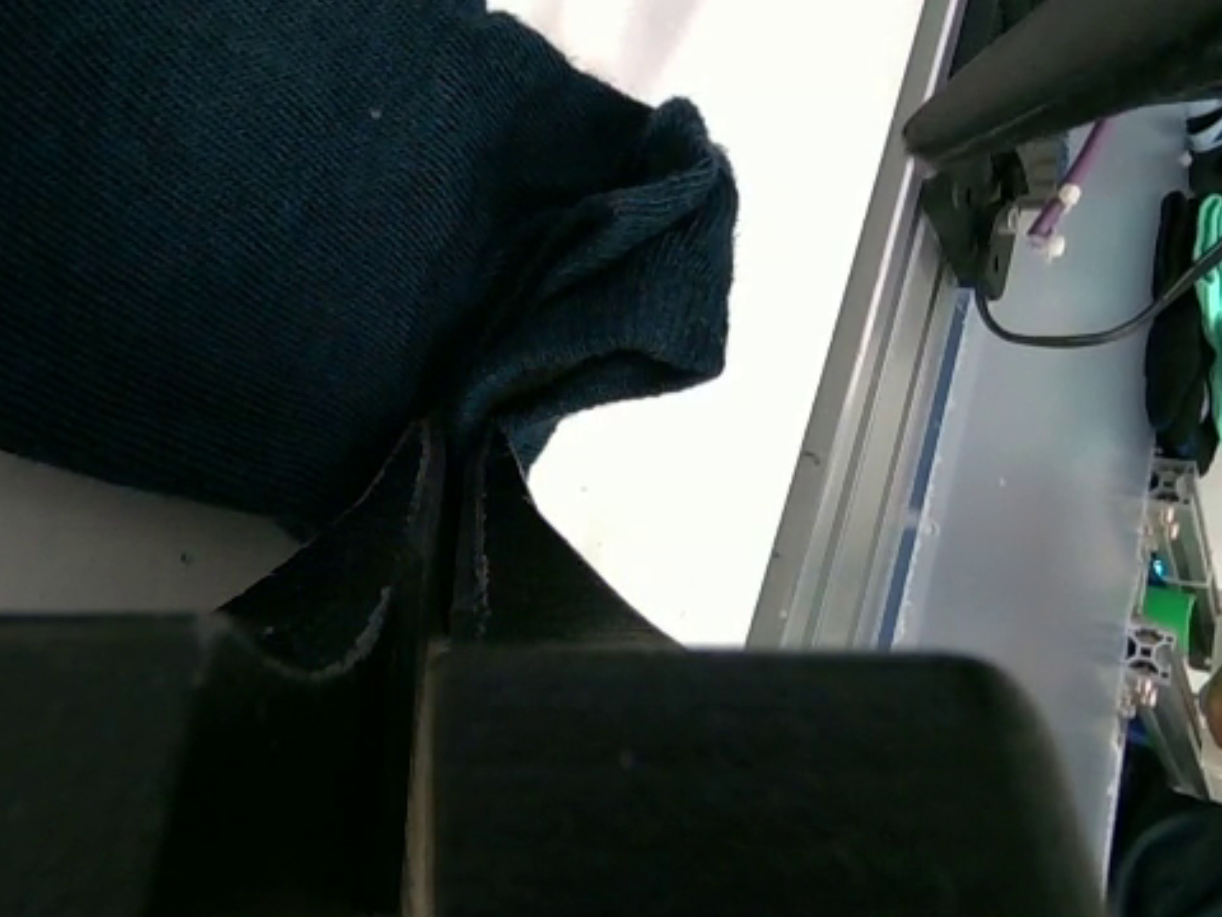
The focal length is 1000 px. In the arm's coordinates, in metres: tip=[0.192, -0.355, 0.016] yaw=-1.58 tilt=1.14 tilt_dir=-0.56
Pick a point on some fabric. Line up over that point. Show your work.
Fabric: pixel (136, 161)
Where the gripper would land: (451, 444)
Offset right in the image ≈ -0.052 m
Offset up in the image ≈ 0.036 m
Image right, in the arm's axes = (cos(yaw), sin(yaw)) = (cos(-1.58), sin(-1.58)) = (-0.009, -1.000)
Image up, in the arm's axes = (-sin(yaw), cos(yaw)) = (1.000, -0.009)
Move = offset right × image right + offset up × image up = -0.052 × (-0.009, -1.000) + 0.036 × (1.000, -0.009) = (0.036, 0.052) m
Goal = tip + move = (0.192, -0.355) + (0.036, 0.052) = (0.228, -0.303) m
Length of the move = √(0.036² + 0.052²) = 0.063 m
Lined up before moving (within 0.02 m)? 0.063 ≥ 0.02, so no
